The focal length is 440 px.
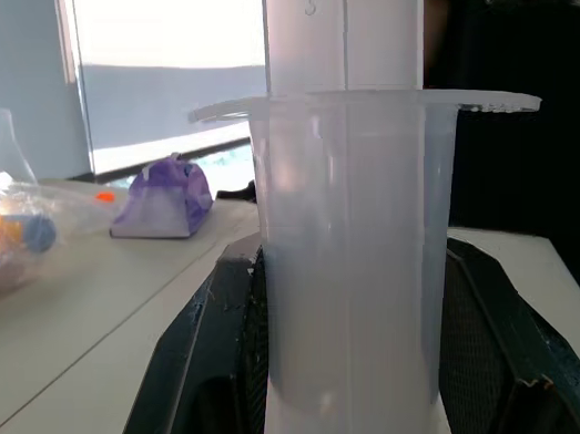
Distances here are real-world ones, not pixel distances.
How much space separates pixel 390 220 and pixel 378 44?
0.098 ft

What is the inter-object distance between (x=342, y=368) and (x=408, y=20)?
0.203 ft

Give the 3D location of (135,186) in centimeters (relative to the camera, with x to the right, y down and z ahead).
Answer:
(-18.5, -3.7, 53.1)

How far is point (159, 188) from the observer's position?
1.748ft

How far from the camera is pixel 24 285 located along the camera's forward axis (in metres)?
0.419

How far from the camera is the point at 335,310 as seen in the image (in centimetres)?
7.6

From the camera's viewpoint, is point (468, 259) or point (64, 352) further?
point (64, 352)

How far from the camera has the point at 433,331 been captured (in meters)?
0.079

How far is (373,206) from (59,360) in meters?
0.329

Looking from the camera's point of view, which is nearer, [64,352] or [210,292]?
[210,292]

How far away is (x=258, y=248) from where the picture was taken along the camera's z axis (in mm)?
86

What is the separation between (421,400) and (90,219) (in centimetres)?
52.4

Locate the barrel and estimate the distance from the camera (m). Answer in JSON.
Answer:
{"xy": [348, 275], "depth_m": 0.074}

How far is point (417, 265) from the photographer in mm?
75

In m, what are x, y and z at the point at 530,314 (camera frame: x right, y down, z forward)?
(0.036, 0.015, 0.064)

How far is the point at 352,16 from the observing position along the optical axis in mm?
72

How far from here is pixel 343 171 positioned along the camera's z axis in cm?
7.0

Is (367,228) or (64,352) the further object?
(64,352)
